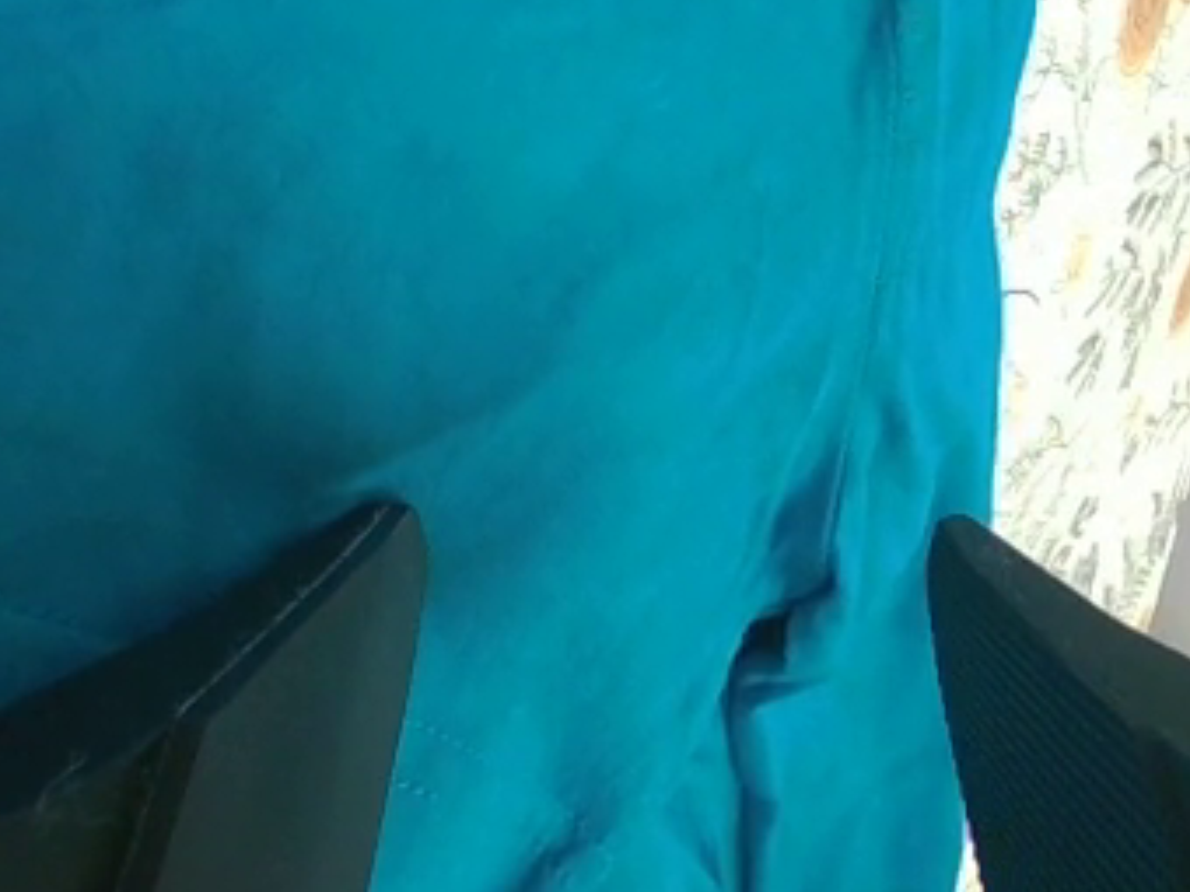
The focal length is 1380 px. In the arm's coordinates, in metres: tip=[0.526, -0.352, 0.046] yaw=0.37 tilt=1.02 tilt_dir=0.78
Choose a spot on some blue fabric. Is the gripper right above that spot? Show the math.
Blue fabric: at (260, 22)
Going straight down, the gripper lands at: (525, 476)
Gap right in the picture ≈ -0.023 m
Gap up in the picture ≈ 0.058 m
Picture right, in the arm's axes = (cos(yaw), sin(yaw)) = (cos(0.37), sin(0.37)) = (0.932, 0.362)
Picture up, in the arm's axes = (-sin(yaw), cos(yaw)) = (-0.362, 0.932)
Move = gap right × picture right + gap up × picture up = -0.023 × (0.932, 0.362) + 0.058 × (-0.362, 0.932) = (-0.042, 0.046) m
Target = tip + move = (0.526, -0.352) + (-0.042, 0.046) = (0.484, -0.306) m
Distance to move = √((-0.042)² + 0.046²) = 0.062 m
Lined up (within 0.02 m)? 0.062 ≥ 0.02, so no
